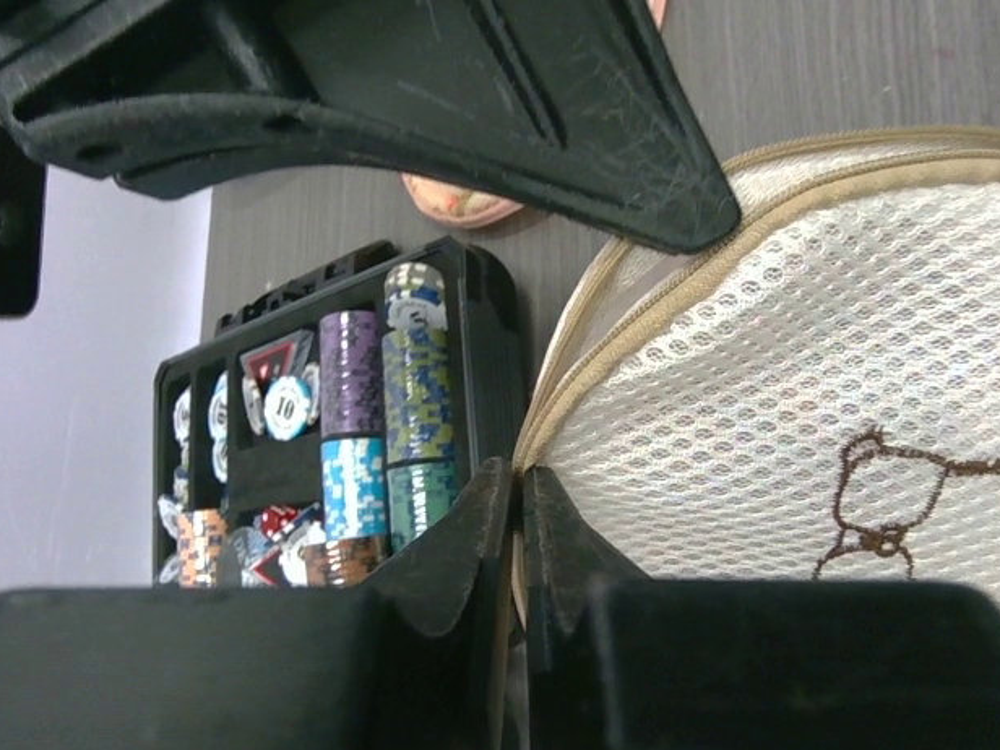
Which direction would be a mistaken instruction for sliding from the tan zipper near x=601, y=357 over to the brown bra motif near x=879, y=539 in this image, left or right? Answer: Left
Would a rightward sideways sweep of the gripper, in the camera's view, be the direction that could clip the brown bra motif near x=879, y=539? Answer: Yes
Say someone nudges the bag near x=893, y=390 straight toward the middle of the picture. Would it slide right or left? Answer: Left
